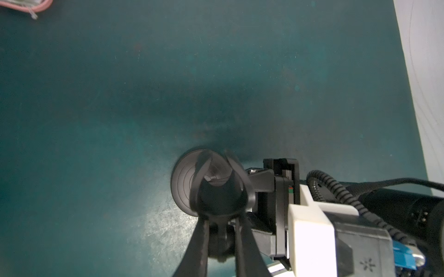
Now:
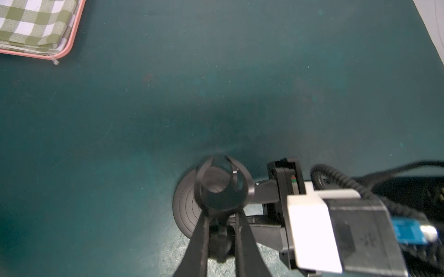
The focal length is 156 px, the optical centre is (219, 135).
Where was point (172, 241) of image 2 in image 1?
[158, 205]
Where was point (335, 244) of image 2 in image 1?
moved
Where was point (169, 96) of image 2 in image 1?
[160, 69]
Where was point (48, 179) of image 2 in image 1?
[31, 142]
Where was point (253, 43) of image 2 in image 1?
[247, 25]
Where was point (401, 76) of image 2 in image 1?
[373, 76]
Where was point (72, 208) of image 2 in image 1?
[59, 171]
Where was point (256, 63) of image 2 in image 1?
[248, 47]
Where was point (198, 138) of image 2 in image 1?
[187, 114]
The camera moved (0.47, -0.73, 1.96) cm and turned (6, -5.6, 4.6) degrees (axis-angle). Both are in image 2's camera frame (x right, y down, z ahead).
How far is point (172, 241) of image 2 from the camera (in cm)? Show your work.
Match in image 1: (158, 205)
Lens distortion: small, but non-square pixels can throw off triangulation
Depth by eye ~ 24.7 cm
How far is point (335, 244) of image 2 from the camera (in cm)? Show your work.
Match in image 1: it moved, so can't triangulate
Depth by eye ~ 9.8 cm
